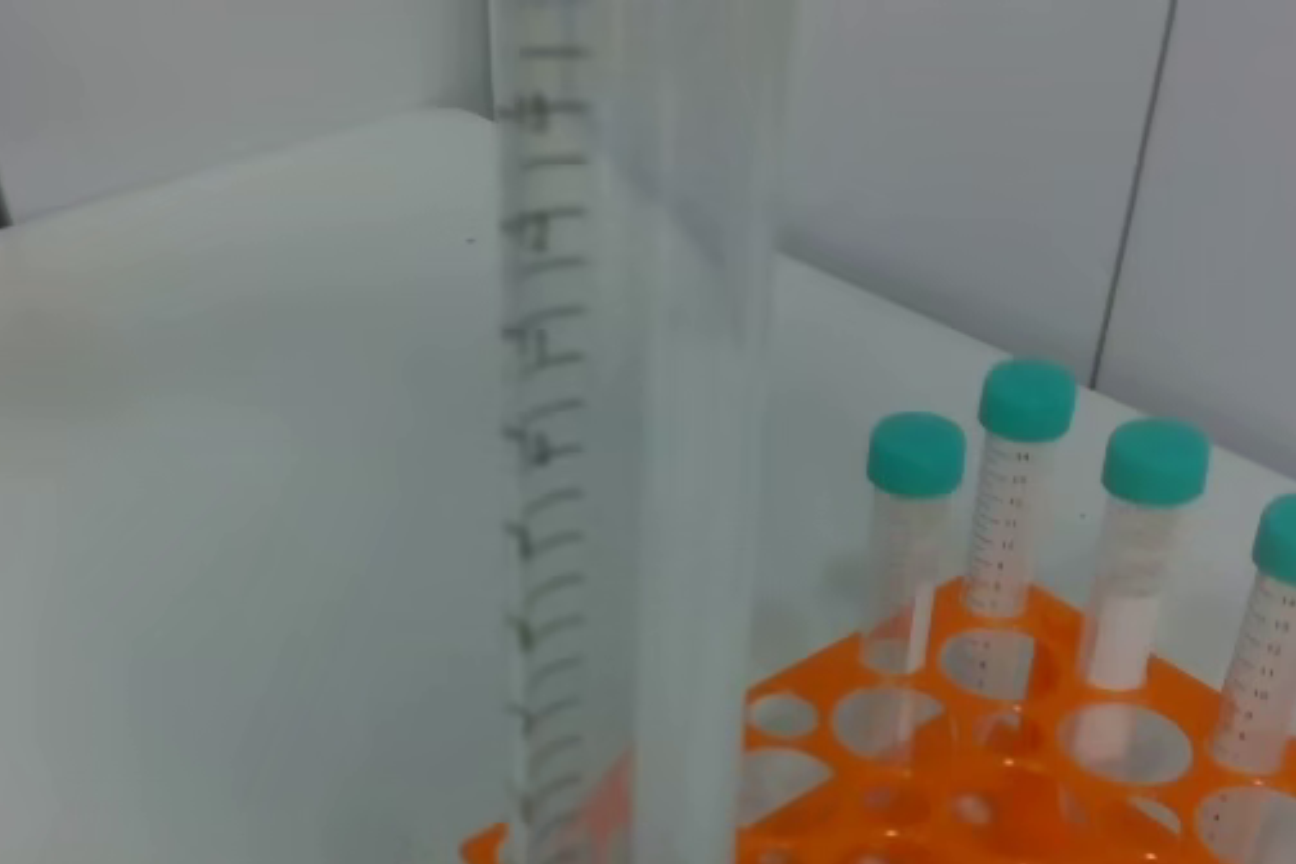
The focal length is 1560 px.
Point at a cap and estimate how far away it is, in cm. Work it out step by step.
Position in the image: (1027, 397)
Edges: (983, 393), (1074, 409)
Apparent size = √((1074 - 983)² + (409 - 393)²) = 92 px
True size ≈ 2.0 cm
Depth = focal length × true size / apparent size = 1560 × 2.0 / 92 = 33.9 cm
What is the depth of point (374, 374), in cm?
59.7
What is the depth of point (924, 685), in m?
0.362
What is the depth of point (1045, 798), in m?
0.343
